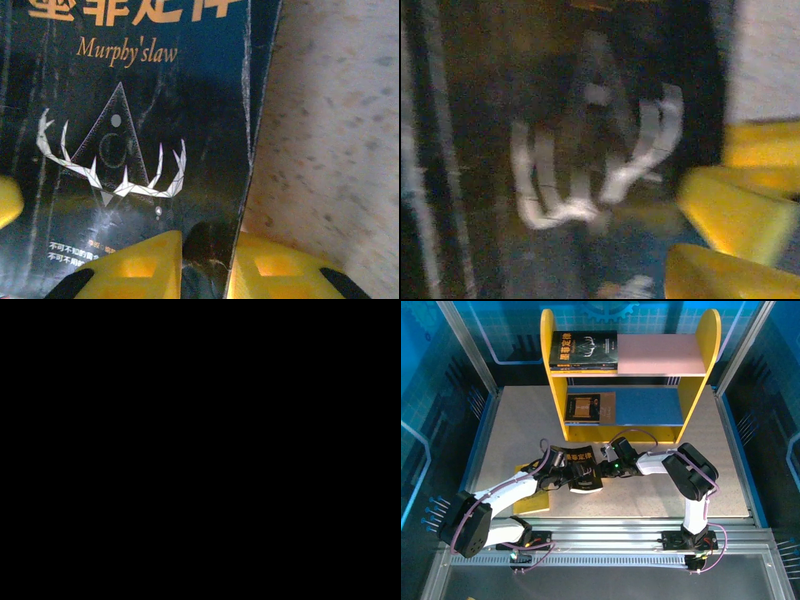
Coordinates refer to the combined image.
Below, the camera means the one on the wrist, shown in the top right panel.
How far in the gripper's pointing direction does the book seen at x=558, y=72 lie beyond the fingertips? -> About 0.038 meters.
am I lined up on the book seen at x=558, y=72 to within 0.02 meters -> Nope.
